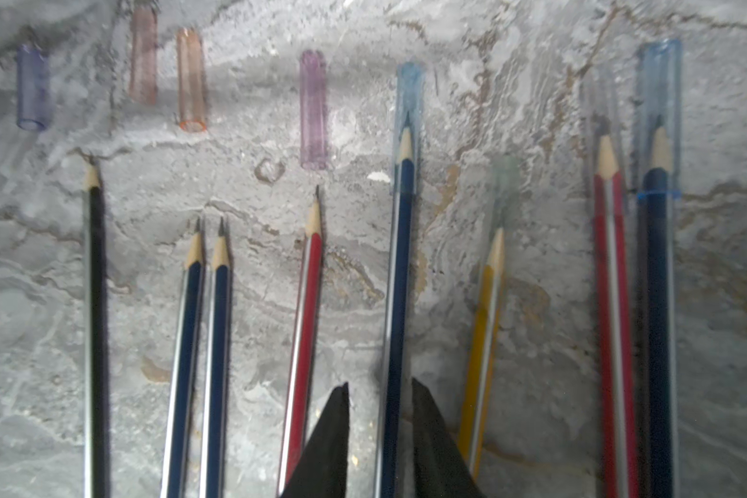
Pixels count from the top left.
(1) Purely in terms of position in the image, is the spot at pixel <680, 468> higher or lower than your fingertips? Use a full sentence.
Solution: The spot at pixel <680, 468> is lower in the image.
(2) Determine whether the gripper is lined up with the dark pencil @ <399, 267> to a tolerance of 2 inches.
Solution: Yes
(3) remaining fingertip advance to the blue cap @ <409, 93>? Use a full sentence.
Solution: The axial distance from the jaws to the blue cap @ <409, 93> is 7.2 centimeters.
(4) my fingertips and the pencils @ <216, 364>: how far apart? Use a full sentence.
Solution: From the end effector fingertips to the pencils @ <216, 364> it is 7.3 centimeters.
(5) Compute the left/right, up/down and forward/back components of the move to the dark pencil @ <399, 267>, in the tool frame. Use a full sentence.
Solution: In the gripper frame, the offset from the fingertips to the dark pencil @ <399, 267> is 0.5 centimeters to the right, 2.5 centimeters up and 3.2 centimeters forward.
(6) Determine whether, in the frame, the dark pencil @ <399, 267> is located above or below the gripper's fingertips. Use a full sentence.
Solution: In the frame, the dark pencil @ <399, 267> is above the gripper's fingertips.
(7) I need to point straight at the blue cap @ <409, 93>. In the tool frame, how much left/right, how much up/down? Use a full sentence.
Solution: The alignment correction needed for the blue cap @ <409, 93> in gripper coordinates is 0.9 centimeters to the right and 7.4 centimeters up.
